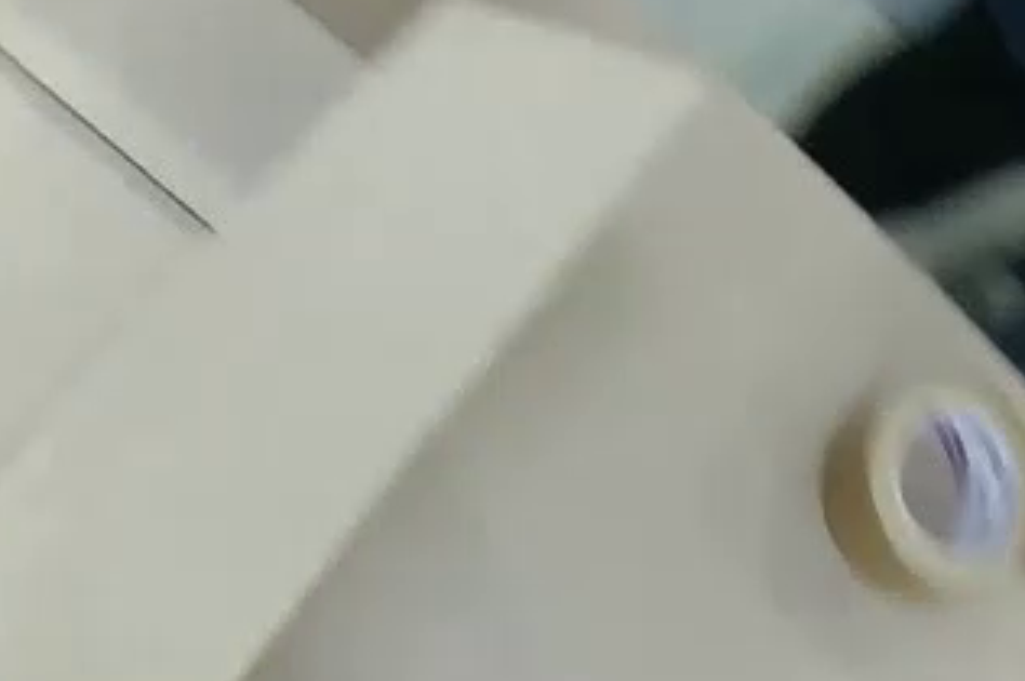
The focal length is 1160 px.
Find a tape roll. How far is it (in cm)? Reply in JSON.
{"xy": [929, 471], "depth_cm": 58.1}
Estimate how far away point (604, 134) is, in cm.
41.5
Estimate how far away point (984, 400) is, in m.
0.575
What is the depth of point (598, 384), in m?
0.567
